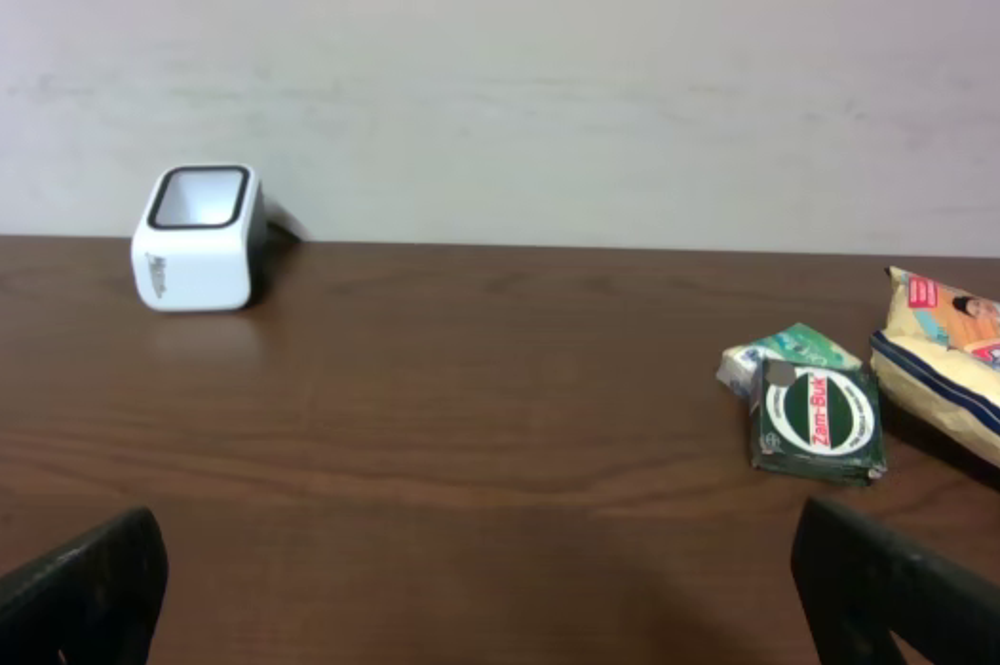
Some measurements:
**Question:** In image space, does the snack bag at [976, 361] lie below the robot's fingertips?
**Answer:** no

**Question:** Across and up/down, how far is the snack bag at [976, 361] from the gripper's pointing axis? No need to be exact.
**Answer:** 0.26 meters right, 0.07 meters down

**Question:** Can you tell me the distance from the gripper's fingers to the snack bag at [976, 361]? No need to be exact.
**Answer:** 0.34 meters

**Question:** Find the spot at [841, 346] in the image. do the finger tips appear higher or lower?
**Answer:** lower

